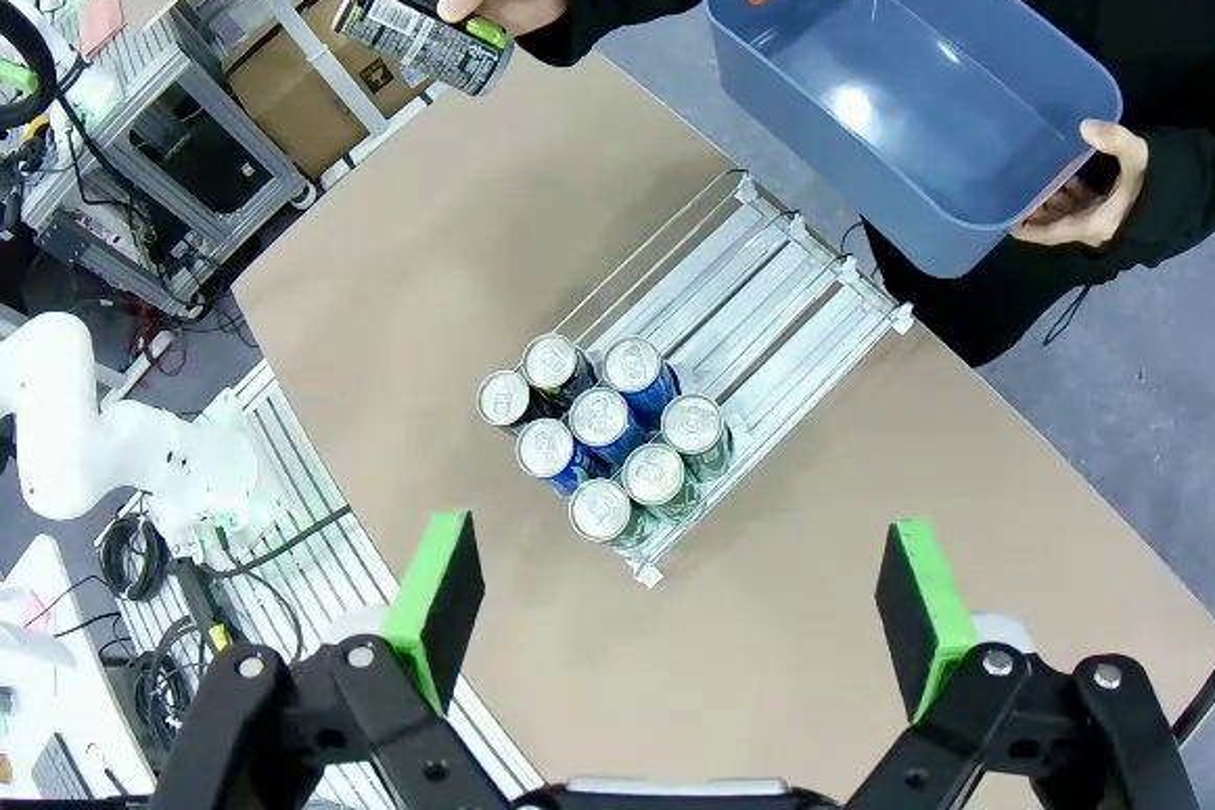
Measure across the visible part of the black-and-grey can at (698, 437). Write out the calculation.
Actual span ≈ 4.6 cm
Opposite edges: (679, 452), (724, 417)
Span in pixels = √((724 − 679)² + (452 − 417)²) = 57 px
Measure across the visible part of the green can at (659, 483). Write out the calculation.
Actual span ≈ 4.9 cm
Opposite edges: (640, 503), (683, 461)
Span in pixels = √((683 − 640)² + (503 − 461)²) = 60 px
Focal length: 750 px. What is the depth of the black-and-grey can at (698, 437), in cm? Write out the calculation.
Depth = focal length × actual span / span in pixels = 750 × 4.6 / 57 = 60.5 cm
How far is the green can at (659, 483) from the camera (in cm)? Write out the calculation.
Depth = focal length × actual span / span in pixels = 750 × 4.9 / 60 = 61.3 cm
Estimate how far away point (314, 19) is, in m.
1.860
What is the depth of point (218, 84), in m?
1.747
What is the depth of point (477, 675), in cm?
69.9
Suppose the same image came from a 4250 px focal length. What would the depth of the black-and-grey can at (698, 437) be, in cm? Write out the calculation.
Depth = focal length × actual span / span in pixels = 4250 × 4.6 / 57 = 343.0 cm
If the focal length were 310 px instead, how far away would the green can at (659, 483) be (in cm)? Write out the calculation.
Depth = focal length × actual span / span in pixels = 310 × 4.9 / 60 = 25.3 cm
